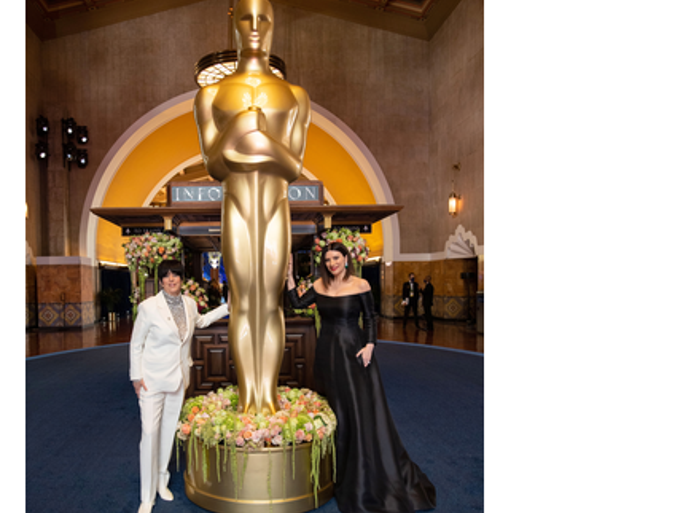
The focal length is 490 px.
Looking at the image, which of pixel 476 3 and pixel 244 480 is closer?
pixel 244 480

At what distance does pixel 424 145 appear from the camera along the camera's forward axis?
12.3 metres

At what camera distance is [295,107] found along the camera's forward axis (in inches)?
108

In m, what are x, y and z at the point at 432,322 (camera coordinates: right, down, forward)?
(1.93, 1.44, 11.11)

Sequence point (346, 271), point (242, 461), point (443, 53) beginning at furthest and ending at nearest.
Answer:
1. point (443, 53)
2. point (346, 271)
3. point (242, 461)

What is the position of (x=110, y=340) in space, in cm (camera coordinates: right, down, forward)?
(-454, 166, 907)

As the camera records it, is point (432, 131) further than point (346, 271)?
Yes

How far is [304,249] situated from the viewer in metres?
7.68

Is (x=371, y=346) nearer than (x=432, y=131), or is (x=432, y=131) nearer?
(x=371, y=346)

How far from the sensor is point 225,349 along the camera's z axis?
538 centimetres

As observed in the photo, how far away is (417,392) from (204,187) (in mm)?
3411

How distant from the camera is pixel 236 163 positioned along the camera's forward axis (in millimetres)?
2521

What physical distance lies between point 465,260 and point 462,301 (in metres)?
0.97

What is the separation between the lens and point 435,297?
11.9 meters

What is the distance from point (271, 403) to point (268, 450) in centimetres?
25

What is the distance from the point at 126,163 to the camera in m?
11.2

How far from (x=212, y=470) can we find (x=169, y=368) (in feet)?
2.10

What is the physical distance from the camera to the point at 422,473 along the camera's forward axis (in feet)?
10.4

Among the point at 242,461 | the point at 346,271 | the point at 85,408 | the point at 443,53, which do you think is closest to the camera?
the point at 242,461

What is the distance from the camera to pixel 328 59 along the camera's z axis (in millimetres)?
11773

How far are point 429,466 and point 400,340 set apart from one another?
235 inches

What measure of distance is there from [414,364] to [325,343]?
4.49m

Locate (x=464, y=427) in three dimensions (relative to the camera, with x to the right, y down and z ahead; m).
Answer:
(1.06, 1.50, 4.51)
